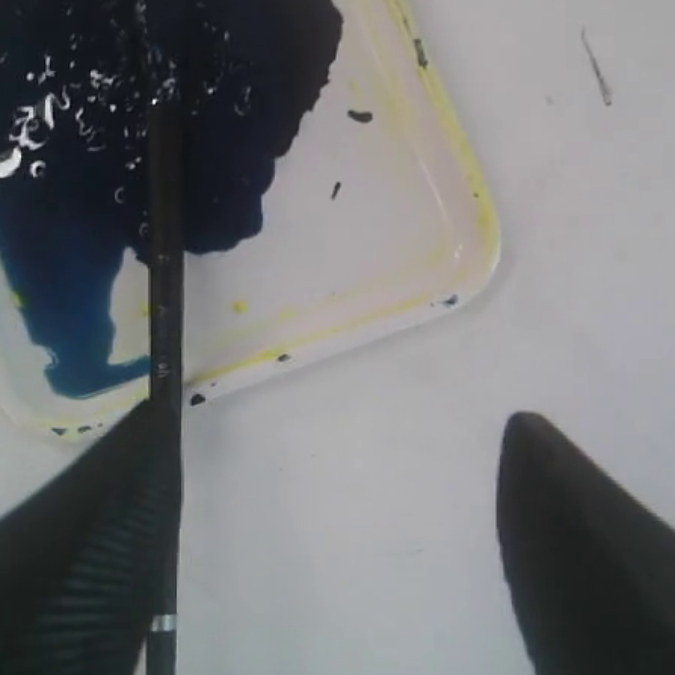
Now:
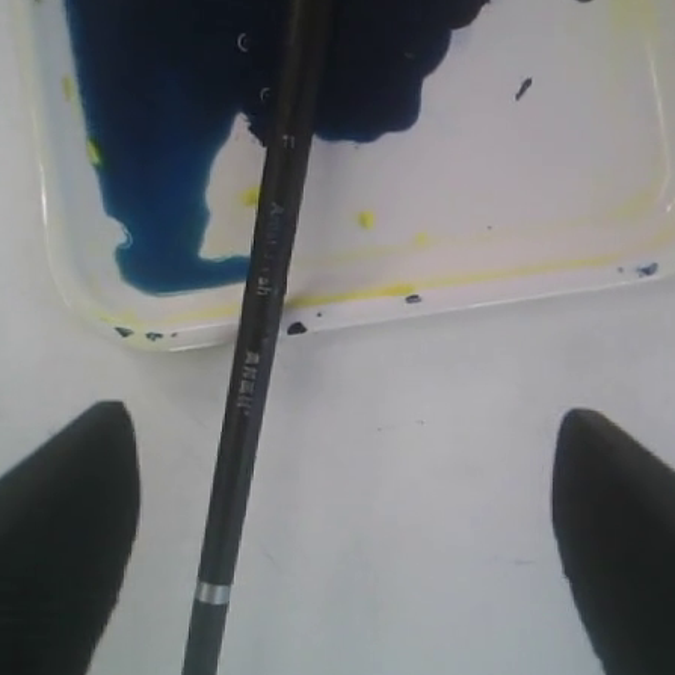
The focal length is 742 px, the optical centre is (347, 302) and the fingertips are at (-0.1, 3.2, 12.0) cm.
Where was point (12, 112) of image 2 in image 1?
out of view
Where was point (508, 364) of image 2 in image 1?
[368, 394]
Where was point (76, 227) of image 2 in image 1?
[10, 358]
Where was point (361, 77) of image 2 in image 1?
[214, 204]
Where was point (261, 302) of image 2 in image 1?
[164, 382]
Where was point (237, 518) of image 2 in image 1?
[172, 559]
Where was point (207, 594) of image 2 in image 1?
[157, 624]
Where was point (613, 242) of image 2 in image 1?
[423, 285]
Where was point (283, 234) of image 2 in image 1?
[172, 328]
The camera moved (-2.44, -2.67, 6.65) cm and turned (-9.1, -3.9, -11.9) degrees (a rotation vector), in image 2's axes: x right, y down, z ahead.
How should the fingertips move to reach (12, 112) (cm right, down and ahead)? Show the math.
Match in image 1: out of view, so can't triangulate
Estimated depth: about 23.1 cm
Right of the camera = (x - centre x) * depth / focal length = (12 - 347) * 23.1 / 742 = -10.4 cm
Down from the camera = (y - centre y) * depth / focal length = (112 - 302) * 23.1 / 742 = -5.9 cm
Offset = (right, down, depth) - fingertips = (-10.4, -5.9, 23.1) - (-0.1, 3.2, 12.0) = (-10.3, -9.1, 11.1) cm
Between the fingers? no
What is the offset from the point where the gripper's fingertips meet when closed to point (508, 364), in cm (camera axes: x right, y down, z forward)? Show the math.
Match in image 1: (368, 394)
Lens distortion: small
Without the rotation = (368, 394) rotated by (9.1, 3.9, 11.9) degrees = (411, 284)
Shift in x = 411 - 508 = -97 px
Pixels from centre = 411 - 347 = 64 px
Depth = (focal length * move right - pixels from centre * move ahead) / shift = (742 * (-2.44) - 64 * 6.65) / (-97) = (-1810.48 - 425.6) / (-97) = -2236.08 / (-97) = 23.1 cm
Right of the camera = (x - centre x) * depth / focal length = (508 - 347) * 23.1 / 742 = 5.0 cm
Down from the camera = (y - centre y) * depth / focal length = (364 - 302) * 23.1 / 742 = 1.9 cm
Offset = (right, down, depth) - fingertips = (5.0, 1.9, 23.1) - (-0.1, 3.2, 12.0) = (5.1, -1.3, 11.1) cm
Between the fingers? no
